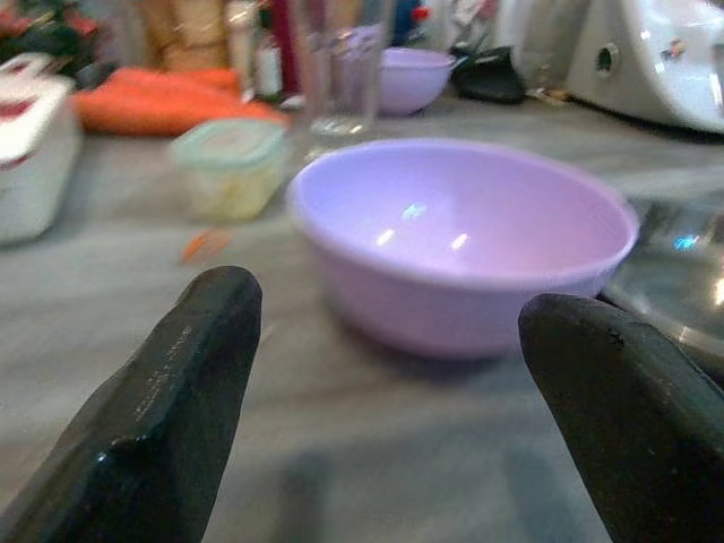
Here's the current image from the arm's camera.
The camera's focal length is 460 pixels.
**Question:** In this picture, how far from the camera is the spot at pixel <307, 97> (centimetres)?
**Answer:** 37.7 centimetres.

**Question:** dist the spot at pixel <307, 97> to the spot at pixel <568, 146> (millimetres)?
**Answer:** 288 millimetres.

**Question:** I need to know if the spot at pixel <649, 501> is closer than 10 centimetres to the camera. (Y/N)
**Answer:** Y.

